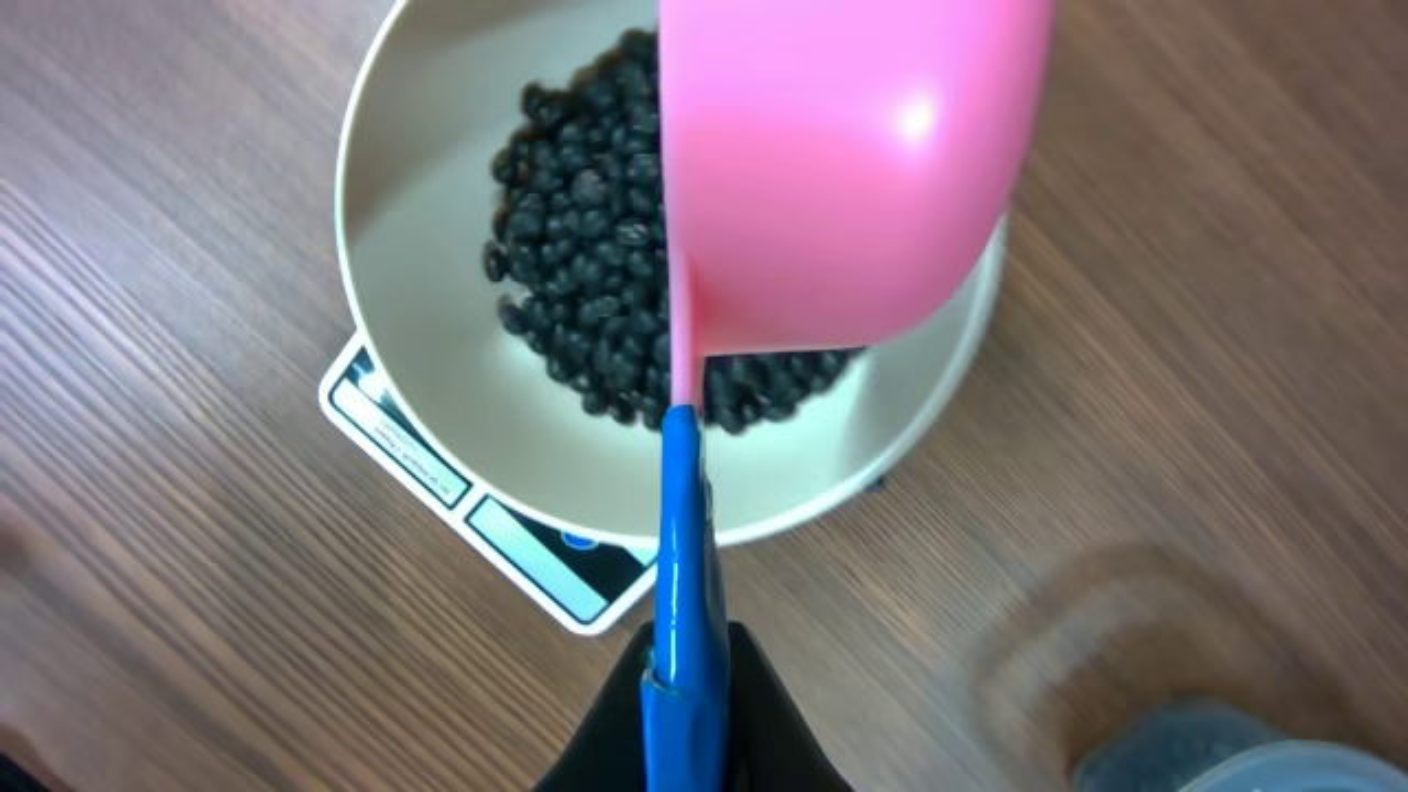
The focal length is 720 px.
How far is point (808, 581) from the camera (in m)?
0.30
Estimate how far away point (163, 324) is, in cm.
30.2
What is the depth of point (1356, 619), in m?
0.29
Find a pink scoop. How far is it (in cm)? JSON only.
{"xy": [867, 84], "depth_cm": 8.1}
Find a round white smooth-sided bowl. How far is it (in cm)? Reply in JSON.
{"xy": [568, 465], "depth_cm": 22.6}
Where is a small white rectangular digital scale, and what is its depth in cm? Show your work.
Pixel: (584, 579)
Edge pixels: (324, 378), (630, 605)
Apparent size = sqrt((630 - 324)^2 + (605 - 378)^2) = 381 px
Real size ≈ 15.2 cm
Distance from the camera = focal length * real size / apparent size = 720 * 15.2 / 381 = 28.7 cm
